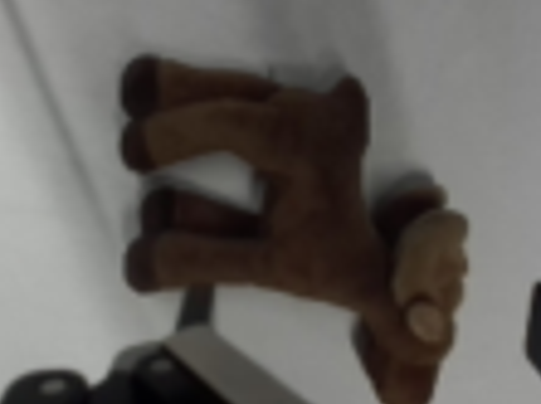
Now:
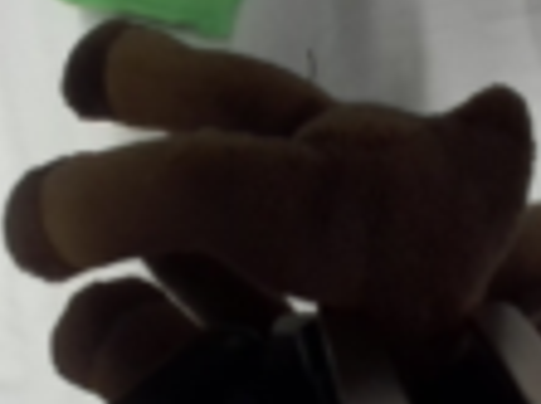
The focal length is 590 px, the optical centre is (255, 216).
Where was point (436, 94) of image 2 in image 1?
out of view
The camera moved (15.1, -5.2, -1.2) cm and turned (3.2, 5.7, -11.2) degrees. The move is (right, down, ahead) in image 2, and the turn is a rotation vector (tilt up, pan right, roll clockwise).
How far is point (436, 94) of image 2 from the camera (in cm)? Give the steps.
Match in image 1: out of view, so can't triangulate
Depth: about 31.8 cm
